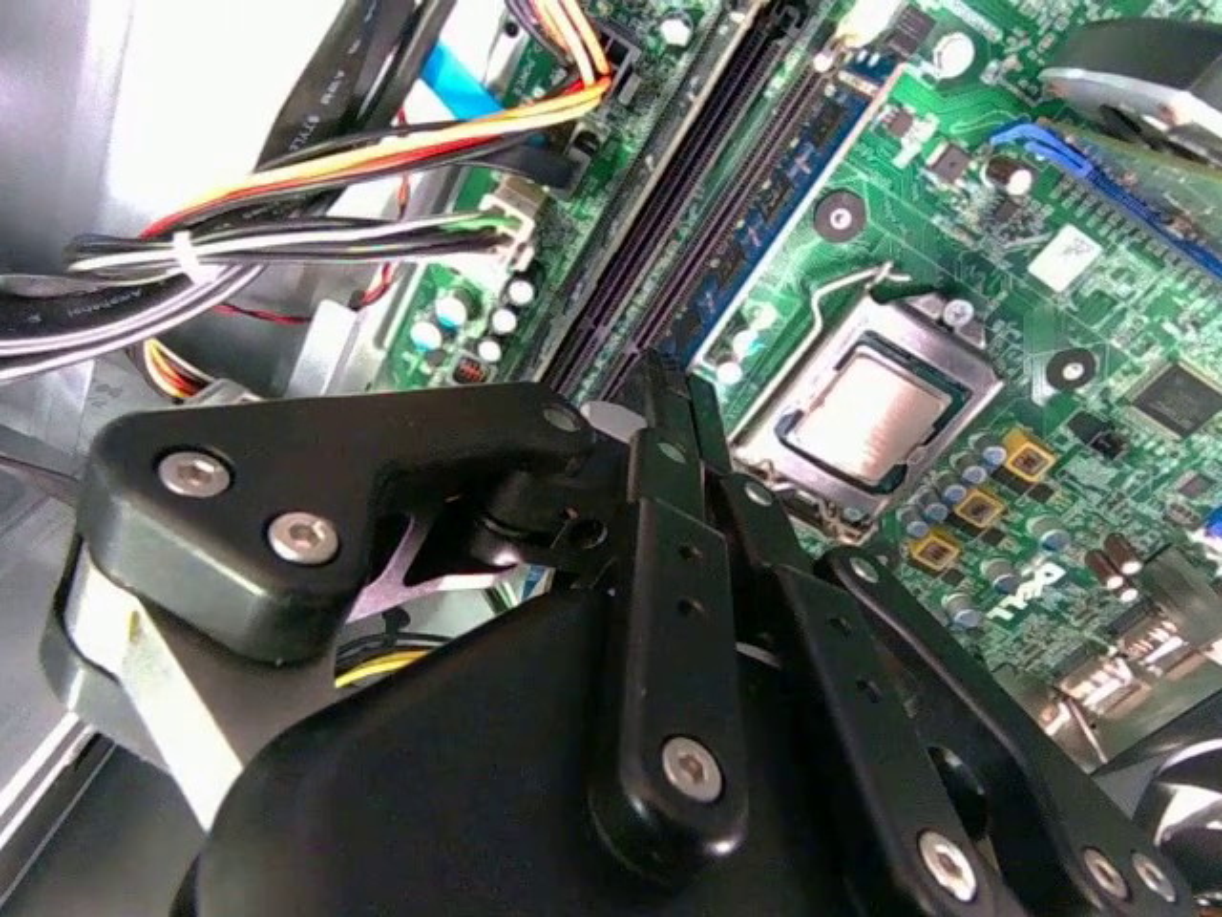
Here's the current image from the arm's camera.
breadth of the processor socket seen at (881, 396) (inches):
2
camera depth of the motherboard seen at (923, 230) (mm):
178
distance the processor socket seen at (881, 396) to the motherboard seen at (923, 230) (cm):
4
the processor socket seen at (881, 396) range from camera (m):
0.19
